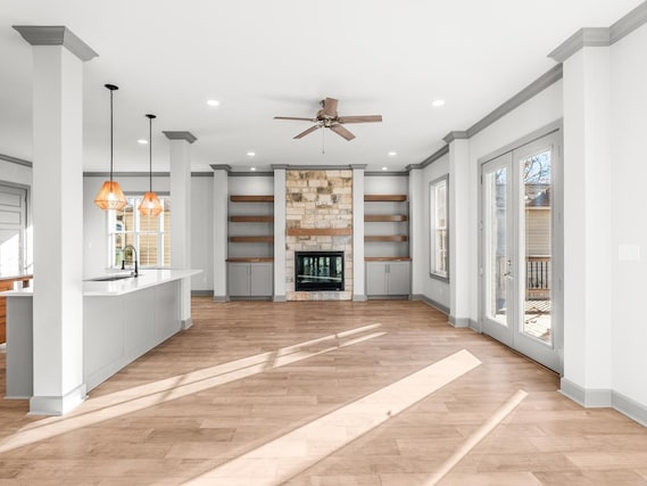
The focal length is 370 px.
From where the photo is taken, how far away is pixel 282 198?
7.79 metres

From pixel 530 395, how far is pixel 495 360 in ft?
2.91

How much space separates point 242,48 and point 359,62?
1024mm

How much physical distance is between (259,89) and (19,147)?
4972 mm

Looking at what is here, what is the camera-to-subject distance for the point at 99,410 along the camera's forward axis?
9.30 ft

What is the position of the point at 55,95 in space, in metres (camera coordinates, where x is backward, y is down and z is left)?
(-2.78, -1.11, 2.02)

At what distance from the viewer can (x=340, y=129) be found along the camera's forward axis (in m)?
4.22

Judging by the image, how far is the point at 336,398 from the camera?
306cm

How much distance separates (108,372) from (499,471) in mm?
3298

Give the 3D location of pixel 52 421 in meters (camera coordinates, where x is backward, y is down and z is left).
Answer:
(-2.66, 1.28, 1.94)

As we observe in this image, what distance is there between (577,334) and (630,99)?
1.79m

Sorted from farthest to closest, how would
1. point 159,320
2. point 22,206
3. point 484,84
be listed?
point 22,206 > point 159,320 > point 484,84

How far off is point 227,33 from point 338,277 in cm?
566

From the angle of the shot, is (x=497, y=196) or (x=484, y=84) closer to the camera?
(x=484, y=84)

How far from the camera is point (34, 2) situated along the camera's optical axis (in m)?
2.50

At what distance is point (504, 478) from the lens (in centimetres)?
206

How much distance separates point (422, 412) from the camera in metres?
2.82

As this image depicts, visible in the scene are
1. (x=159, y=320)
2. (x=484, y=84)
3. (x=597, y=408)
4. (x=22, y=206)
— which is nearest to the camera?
(x=597, y=408)

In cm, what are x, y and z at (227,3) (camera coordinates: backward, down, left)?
(-253, -162, 65)

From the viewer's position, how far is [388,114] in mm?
4664

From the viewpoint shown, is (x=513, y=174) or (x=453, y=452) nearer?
(x=453, y=452)

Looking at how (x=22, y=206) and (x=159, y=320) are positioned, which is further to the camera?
(x=22, y=206)

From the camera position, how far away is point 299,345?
4.59 m
